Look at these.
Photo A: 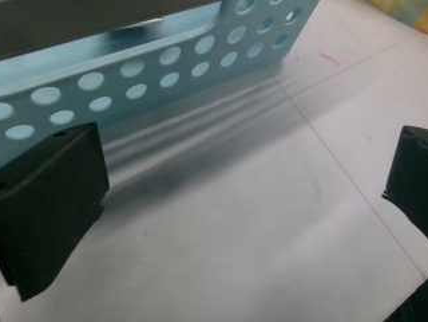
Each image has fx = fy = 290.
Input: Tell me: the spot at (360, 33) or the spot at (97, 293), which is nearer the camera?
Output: The spot at (97, 293) is nearer.
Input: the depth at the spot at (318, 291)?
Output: Maybe 12.1 cm.
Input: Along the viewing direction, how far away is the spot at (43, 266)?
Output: Maybe 6.3 cm.
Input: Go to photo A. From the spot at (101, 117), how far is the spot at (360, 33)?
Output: Approximately 16.6 cm.
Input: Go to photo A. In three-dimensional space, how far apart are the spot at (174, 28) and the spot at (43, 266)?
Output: The distance is about 13.8 cm.
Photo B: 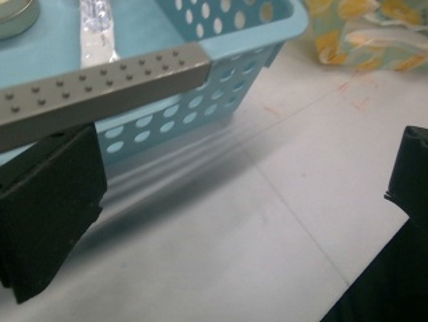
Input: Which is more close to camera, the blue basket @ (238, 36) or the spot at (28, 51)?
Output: The blue basket @ (238, 36) is the nearer one.
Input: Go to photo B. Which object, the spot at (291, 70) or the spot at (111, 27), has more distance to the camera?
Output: the spot at (291, 70)
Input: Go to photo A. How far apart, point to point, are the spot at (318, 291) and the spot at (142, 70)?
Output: approx 11.4 cm
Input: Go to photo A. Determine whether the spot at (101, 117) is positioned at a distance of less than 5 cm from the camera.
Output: no
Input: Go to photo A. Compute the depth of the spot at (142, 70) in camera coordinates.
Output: Estimated at 11.0 cm.
